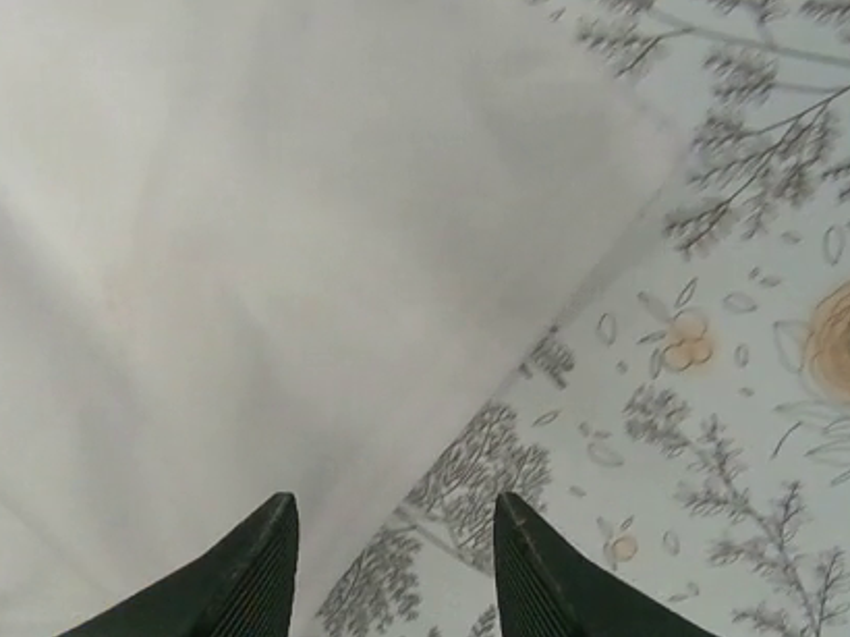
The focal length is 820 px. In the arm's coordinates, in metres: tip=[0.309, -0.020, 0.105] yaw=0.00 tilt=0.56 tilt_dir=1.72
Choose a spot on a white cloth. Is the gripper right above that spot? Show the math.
White cloth: pixel (158, 214)
Spot straight below the gripper: (428, 366)
Gap right in the image ~ -0.078 m
Gap up in the image ~ 0.043 m
Image right, in the arm's axes = (cos(yaw), sin(yaw)) = (cos(0.00), sin(0.00)) = (1.000, 0.000)
Image up, in the arm's axes = (-sin(yaw), cos(yaw)) = (0.000, 1.000)
Move = gap right * image right + gap up * image up = -0.078 * (1.000, 0.000) + 0.043 * (0.000, 1.000) = (-0.078, 0.043) m
Goal = tip + move = (0.309, -0.020) + (-0.078, 0.043) = (0.231, 0.023) m
Distance to move = sqrt((-0.078)**2 + 0.043**2) = 0.089 m
Lined up (within 0.02 m)? 0.089 >= 0.02, so no
